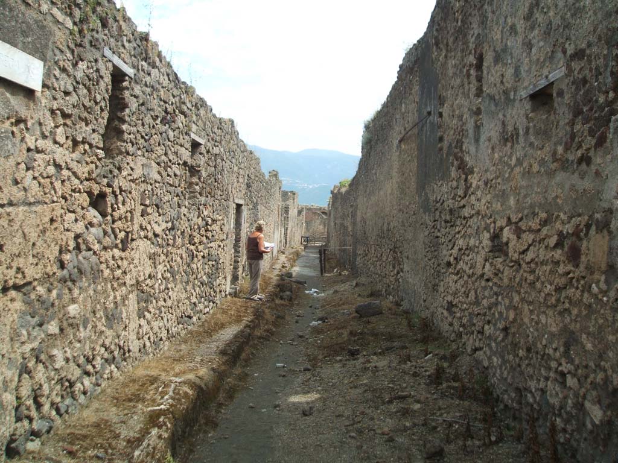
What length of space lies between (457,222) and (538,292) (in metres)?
2.12

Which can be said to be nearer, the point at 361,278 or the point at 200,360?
the point at 200,360

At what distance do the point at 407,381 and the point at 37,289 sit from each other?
3025 millimetres

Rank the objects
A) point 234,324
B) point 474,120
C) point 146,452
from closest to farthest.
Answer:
point 146,452 < point 474,120 < point 234,324

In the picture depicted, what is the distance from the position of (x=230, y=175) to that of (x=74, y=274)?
5.60 m

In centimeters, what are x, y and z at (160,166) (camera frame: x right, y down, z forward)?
(-145, -63, 507)

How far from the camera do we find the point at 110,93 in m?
3.95

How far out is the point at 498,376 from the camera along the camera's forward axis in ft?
12.7

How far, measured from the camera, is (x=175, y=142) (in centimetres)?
554

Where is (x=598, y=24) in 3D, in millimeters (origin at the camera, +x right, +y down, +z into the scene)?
(1497, -1072, 2684)

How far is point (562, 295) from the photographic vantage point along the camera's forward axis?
118 inches

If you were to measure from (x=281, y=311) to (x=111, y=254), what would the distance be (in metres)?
5.27

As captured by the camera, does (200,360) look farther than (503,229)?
Yes

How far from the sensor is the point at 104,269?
381 centimetres

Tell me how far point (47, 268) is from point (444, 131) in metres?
4.50

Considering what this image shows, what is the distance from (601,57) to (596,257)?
1.02 metres

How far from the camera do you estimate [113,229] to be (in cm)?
398

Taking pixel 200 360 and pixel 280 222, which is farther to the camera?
pixel 280 222

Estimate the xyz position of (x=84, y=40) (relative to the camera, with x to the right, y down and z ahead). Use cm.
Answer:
(-146, -125, 338)

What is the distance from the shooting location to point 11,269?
265 centimetres

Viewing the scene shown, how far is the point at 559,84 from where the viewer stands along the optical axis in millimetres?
3113

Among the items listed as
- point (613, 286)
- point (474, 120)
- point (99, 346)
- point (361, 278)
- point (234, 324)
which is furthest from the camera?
point (361, 278)

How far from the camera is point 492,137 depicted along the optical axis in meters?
4.34
